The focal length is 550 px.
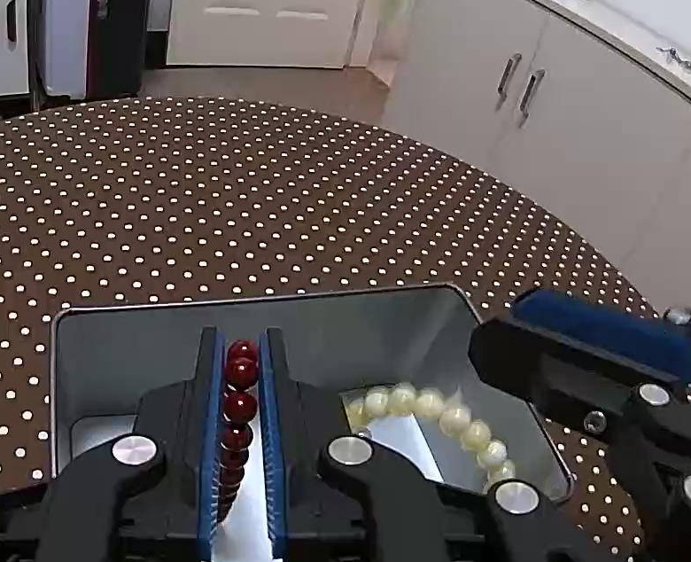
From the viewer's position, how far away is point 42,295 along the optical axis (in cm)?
22.6

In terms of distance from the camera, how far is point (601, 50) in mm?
853

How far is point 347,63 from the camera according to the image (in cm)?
235.9

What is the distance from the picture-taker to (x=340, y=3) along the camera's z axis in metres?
2.121

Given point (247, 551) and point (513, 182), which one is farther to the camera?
point (513, 182)

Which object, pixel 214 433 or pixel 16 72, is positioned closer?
pixel 214 433

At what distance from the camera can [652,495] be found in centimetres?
8.0

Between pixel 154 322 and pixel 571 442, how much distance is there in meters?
0.208

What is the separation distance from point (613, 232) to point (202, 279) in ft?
2.904

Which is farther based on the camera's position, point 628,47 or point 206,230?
point 628,47

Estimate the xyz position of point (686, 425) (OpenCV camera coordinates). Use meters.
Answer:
(0.066, 0.029, 0.087)

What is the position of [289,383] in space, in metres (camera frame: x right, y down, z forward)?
(-0.010, 0.019, 0.100)

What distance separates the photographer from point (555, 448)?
0.521 ft

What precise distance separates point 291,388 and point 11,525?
0.055 metres

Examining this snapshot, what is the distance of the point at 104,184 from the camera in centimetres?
29.4

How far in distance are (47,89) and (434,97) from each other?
117.9 centimetres

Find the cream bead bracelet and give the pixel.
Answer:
(453, 423)

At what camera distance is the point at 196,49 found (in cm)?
197.6

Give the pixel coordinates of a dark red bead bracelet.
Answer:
(237,418)

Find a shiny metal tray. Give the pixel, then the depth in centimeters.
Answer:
[81, 374], 16.6 centimeters
